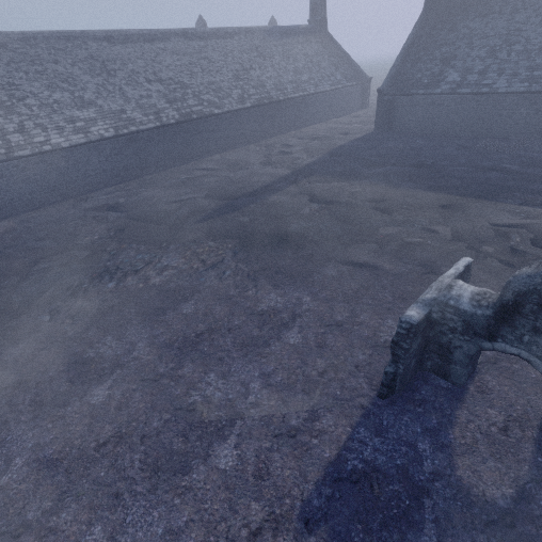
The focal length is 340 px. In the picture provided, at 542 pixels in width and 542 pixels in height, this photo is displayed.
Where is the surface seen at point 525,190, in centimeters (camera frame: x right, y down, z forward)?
(1135, -363, 1605)

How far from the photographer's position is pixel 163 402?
7.20 meters

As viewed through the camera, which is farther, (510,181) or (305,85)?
(305,85)

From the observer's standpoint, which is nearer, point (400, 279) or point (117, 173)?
point (400, 279)

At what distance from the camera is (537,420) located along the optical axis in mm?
6585

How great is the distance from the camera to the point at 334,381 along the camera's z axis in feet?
24.6

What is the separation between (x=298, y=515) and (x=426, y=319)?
4.06m

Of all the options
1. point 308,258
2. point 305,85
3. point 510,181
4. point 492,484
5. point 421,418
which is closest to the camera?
point 492,484

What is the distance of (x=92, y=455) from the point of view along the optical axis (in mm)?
6272

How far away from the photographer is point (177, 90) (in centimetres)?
2522

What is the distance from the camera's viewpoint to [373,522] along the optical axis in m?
5.28

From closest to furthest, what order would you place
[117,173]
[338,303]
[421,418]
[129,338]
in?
[421,418]
[129,338]
[338,303]
[117,173]

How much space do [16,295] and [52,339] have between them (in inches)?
138

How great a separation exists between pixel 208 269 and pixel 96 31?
77.4 feet

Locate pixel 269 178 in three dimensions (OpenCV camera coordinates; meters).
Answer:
(-0.14, -5.53, 20.36)

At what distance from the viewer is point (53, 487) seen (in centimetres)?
580

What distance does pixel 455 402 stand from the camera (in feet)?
22.8

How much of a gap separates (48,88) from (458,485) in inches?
1038

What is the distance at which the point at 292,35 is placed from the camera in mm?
36987

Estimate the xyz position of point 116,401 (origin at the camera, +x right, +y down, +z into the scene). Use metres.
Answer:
(-3.37, 2.84, 7.27)

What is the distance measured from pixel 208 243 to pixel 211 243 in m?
0.14

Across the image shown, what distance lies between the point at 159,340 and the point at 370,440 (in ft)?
18.0

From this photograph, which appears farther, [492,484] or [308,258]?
[308,258]
